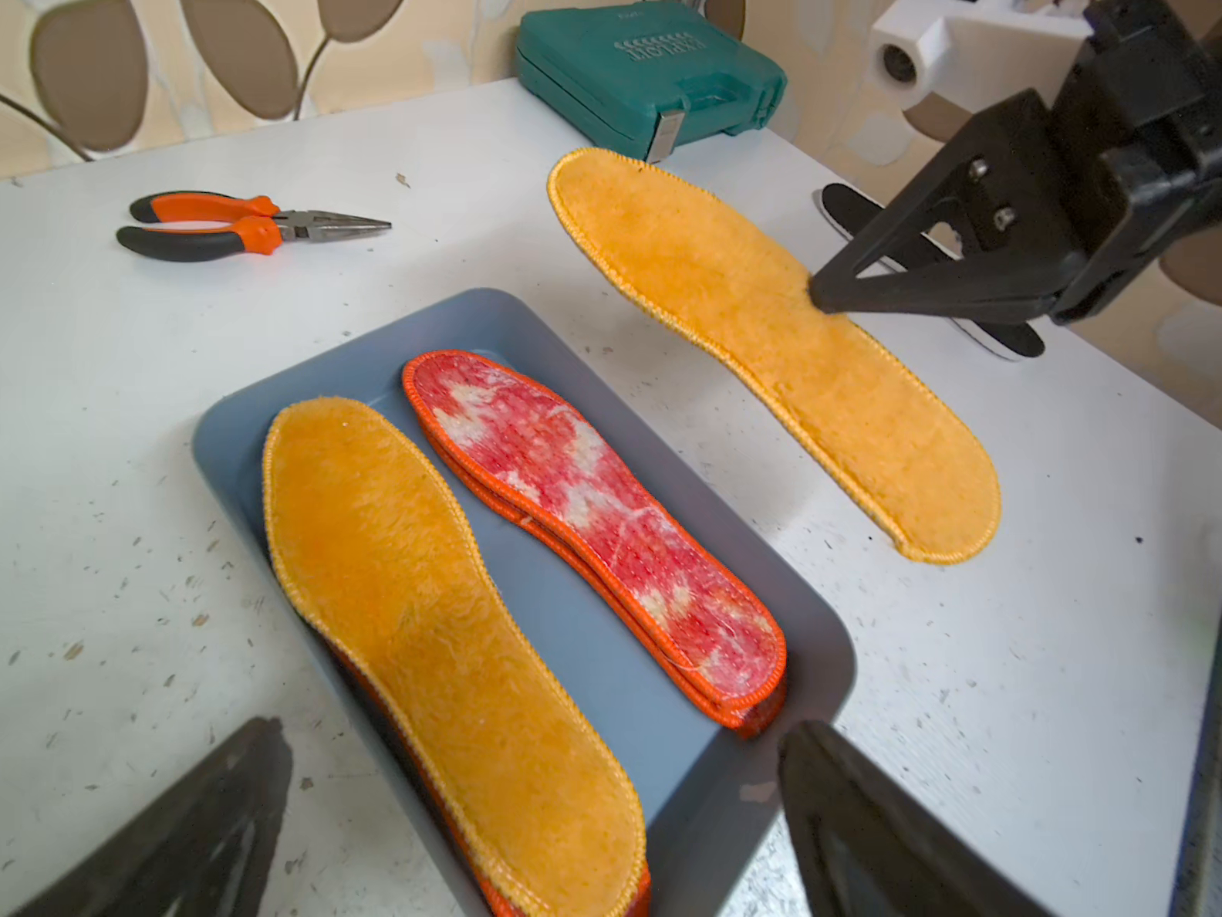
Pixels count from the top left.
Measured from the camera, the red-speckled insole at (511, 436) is 27.6 centimeters away.
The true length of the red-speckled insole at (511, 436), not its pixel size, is 24.5 centimeters.
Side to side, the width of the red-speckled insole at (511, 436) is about 5.3 centimeters.
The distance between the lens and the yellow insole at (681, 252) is 23.7 centimeters.
